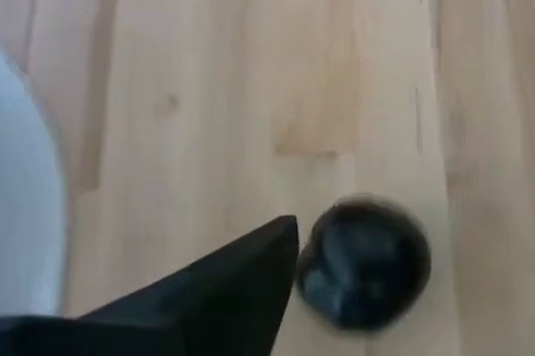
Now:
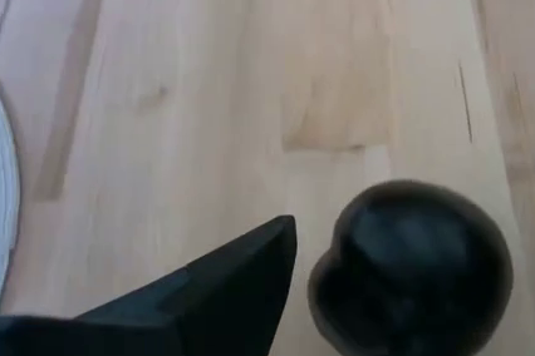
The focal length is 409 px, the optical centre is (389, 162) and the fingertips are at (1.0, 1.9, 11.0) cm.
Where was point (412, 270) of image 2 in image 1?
[359, 268]
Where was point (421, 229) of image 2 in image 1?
[367, 239]
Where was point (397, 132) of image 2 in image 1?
[362, 143]
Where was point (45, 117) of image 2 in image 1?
[78, 119]
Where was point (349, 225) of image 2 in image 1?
[320, 233]
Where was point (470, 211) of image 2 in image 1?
[403, 225]
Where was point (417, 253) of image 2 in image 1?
[362, 258]
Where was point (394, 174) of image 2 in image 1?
[359, 181]
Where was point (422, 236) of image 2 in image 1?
[367, 245]
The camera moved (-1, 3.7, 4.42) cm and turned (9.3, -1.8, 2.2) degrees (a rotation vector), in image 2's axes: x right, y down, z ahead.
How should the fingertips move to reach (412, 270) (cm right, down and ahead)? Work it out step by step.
Same point in image 1: (359, 268)
Lens distortion: small
Without the rotation = (359, 268) rotated by (-9.3, 1.8, -2.2) degrees = (376, 343)
Parallax in y = 343 - 270 = 73 px
Pixels from centre = 343 - 162 = 181 px
Depth = (focal length * move down - pixels from centre * move ahead) / parallax = (409 * 3.7 - 181 * 4.42) / 73 = (1513.3 - 800.02) / 73 = 713.28 / 73 = 9.8 cm
Right of the camera = (x - centre x) * depth / focal length = (412 - 389) * 9.8 / 409 = 0.6 cm
Down from the camera = (y - centre y) * depth / focal length = (270 - 162) * 9.8 / 409 = 2.6 cm
Offset = (right, down, depth) - fingertips = (0.6, 2.6, 9.8) - (1.0, 1.9, 11.0) = (-0.4, 0.7, -1.2) cm
Between the fingers? yes
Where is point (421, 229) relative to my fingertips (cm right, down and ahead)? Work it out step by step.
Same point in image 1: (367, 239)
Lens distortion: small
Without the rotation = (367, 239) rotated by (-9.3, 1.8, -2.2) degrees = (384, 311)
Parallax in y = 311 - 229 = 82 px
Pixels from centre = 311 - 162 = 149 px
Depth = (focal length * move down - pixels from centre * move ahead) / parallax = (409 * 3.7 - 149 * 4.42) / 82 = (1513.3 - 658.58) / 82 = 854.72 / 82 = 10.4 cm
Right of the camera = (x - centre x) * depth / focal length = (421 - 389) * 10.4 / 409 = 0.8 cm
Down from the camera = (y - centre y) * depth / focal length = (229 - 162) * 10.4 / 409 = 1.7 cm
Offset = (right, down, depth) - fingertips = (0.8, 1.7, 10.4) - (1.0, 1.9, 11.0) = (-0.2, -0.2, -0.6) cm
Between the fingers? yes
